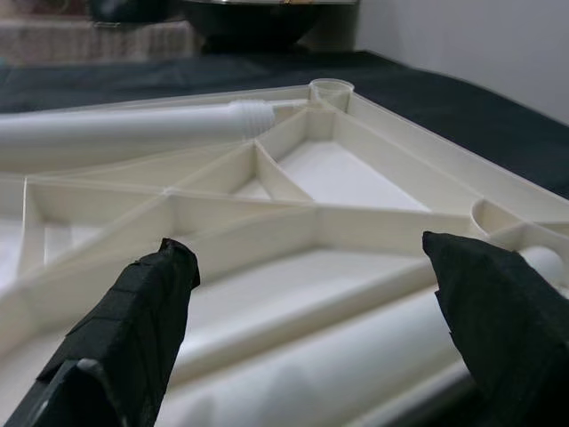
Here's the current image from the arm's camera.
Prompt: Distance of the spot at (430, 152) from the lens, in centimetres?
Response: about 33.5 centimetres

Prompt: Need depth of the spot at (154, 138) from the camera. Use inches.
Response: about 11.3 inches

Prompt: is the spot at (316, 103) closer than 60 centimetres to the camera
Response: yes

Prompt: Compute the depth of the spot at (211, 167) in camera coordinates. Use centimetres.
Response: about 26.8 centimetres

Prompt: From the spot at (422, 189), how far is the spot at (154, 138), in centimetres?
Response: about 22.0 centimetres

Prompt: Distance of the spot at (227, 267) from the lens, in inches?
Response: about 8.2 inches

